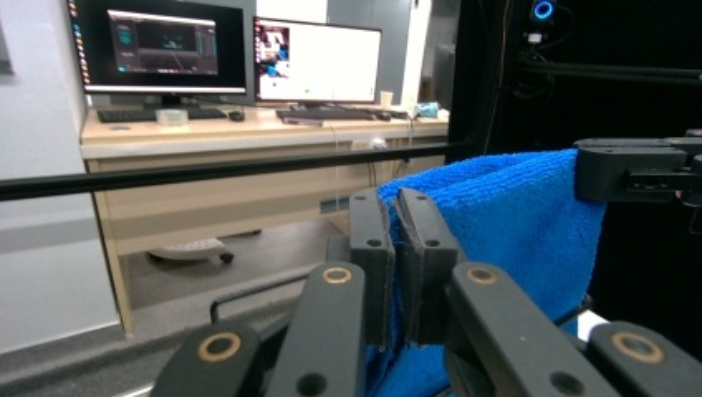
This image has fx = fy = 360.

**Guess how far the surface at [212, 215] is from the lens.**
134.9 centimetres

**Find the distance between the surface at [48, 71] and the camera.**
94.7 centimetres

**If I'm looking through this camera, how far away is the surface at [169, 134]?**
116.2 centimetres

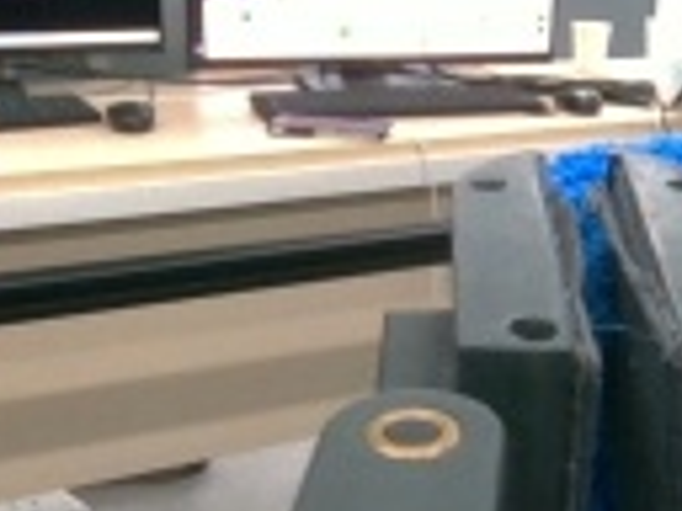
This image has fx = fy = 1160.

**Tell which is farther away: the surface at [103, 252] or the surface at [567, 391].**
the surface at [103, 252]

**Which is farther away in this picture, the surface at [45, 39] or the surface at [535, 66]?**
the surface at [535, 66]

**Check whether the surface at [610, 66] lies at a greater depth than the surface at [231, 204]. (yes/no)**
yes

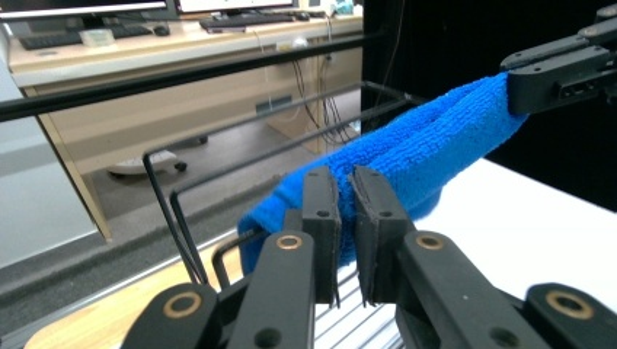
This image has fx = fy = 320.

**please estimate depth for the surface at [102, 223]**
131.2 centimetres

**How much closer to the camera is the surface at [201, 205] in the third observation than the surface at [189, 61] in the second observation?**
24.8 centimetres

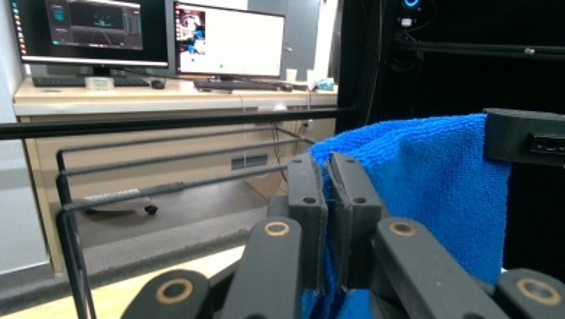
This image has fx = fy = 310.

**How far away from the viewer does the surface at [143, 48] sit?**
157.4 centimetres

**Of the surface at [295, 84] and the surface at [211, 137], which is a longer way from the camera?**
the surface at [295, 84]

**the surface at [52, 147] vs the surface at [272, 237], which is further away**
the surface at [52, 147]

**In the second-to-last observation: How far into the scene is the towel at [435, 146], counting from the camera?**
14.5 centimetres

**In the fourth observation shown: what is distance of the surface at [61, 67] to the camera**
150.3 centimetres

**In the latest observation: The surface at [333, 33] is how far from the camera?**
462.7 centimetres

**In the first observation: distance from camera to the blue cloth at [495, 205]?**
14.6 centimetres

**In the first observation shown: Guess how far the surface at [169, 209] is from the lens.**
126.2 centimetres

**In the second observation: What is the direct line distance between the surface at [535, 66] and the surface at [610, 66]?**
16.3 centimetres

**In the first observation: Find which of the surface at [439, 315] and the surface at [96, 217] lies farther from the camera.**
the surface at [96, 217]

